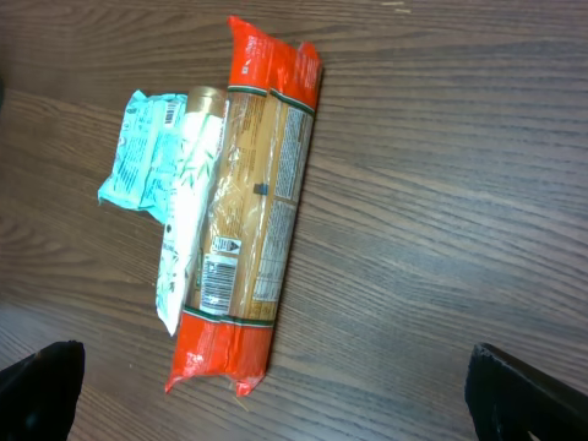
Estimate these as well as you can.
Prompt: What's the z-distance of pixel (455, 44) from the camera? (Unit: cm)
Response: 32.1 centimeters.

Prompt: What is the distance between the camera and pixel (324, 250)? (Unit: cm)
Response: 33.4 centimeters.

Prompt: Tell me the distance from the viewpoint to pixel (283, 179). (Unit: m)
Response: 0.324 meters.

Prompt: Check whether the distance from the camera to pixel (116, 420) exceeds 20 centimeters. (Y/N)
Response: Y.

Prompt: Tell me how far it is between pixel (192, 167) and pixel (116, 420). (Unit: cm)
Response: 26.5 centimeters.

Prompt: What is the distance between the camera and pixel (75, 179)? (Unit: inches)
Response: 17.6 inches.

